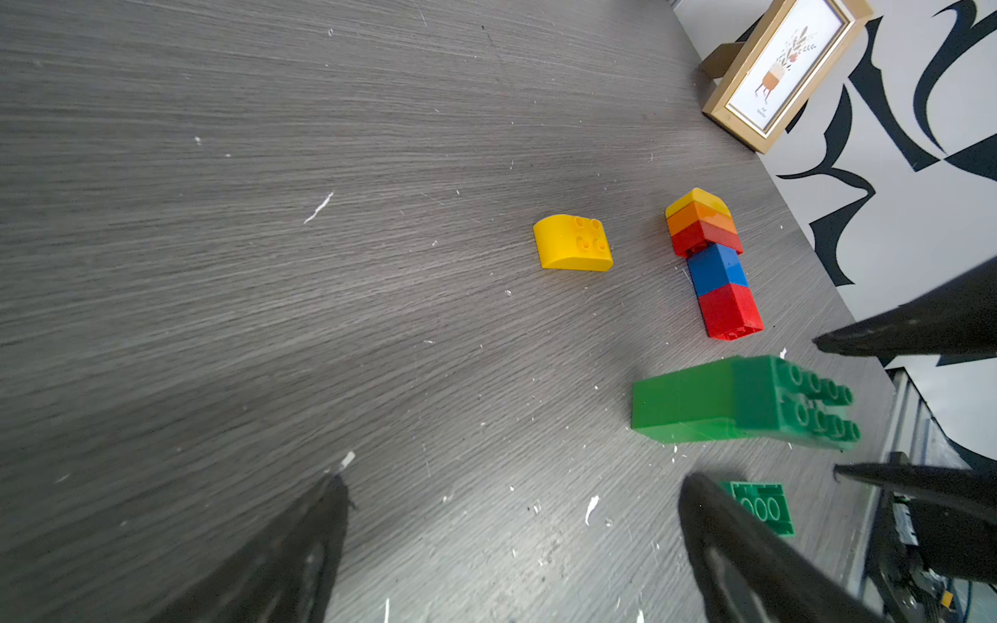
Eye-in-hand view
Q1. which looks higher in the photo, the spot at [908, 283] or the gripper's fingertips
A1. In the photo, the spot at [908, 283] appears higher than the gripper's fingertips.

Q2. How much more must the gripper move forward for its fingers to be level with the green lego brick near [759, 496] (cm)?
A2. Around 10.0 centimeters to go.

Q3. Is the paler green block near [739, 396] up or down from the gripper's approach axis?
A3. It's down in the gripper's frame.

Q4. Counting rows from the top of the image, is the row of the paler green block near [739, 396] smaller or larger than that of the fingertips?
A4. The row number is smaller for the paler green block near [739, 396].

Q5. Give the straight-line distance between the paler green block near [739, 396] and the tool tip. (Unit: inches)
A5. 5.5 inches in a straight line.

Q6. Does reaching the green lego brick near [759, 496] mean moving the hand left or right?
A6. Right, I think.

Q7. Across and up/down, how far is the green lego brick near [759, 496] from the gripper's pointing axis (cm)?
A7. Move 18.0 centimeters right and 14.2 centimeters down.

